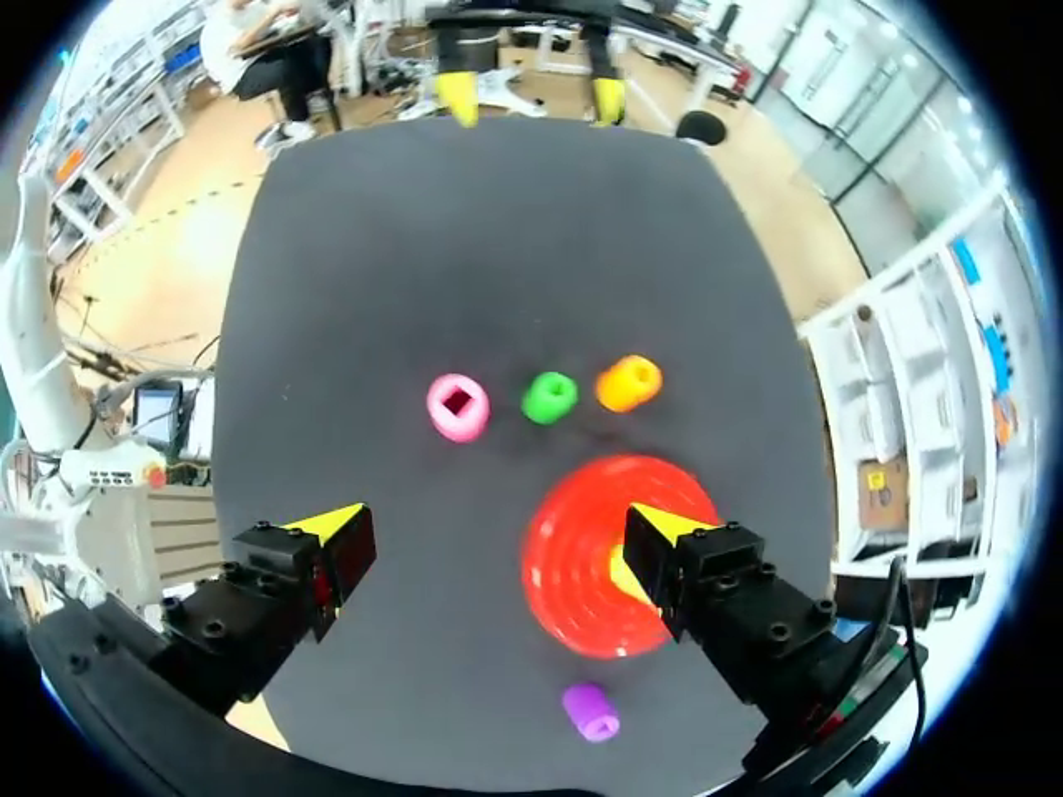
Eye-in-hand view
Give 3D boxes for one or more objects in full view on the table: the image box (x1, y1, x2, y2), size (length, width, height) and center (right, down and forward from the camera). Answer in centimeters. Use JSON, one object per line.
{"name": "green cylinder", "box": [522, 372, 578, 425], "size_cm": [2.9, 2.5, 5.1], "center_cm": [1.1, 0.3, 25.1]}
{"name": "pink cylinder", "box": [427, 374, 490, 443], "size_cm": [3.7, 3.7, 5.1], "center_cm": [-4.9, 1.0, 24.0]}
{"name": "orange cylinder", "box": [596, 355, 663, 413], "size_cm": [3.4, 3.1, 5.0], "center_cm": [7.4, -0.8, 26.4]}

